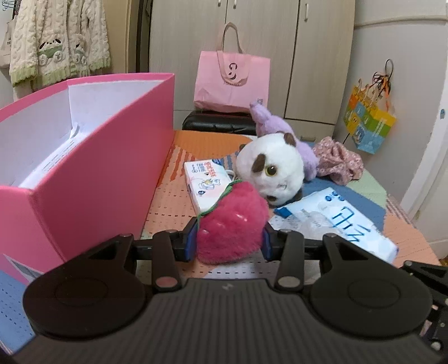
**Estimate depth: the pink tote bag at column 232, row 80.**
Approx. 83.5 cm

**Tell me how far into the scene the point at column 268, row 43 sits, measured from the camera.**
Approx. 85.2 cm

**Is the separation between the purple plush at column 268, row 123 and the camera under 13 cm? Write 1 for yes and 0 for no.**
0

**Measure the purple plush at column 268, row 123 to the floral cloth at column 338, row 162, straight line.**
Approx. 11.1 cm

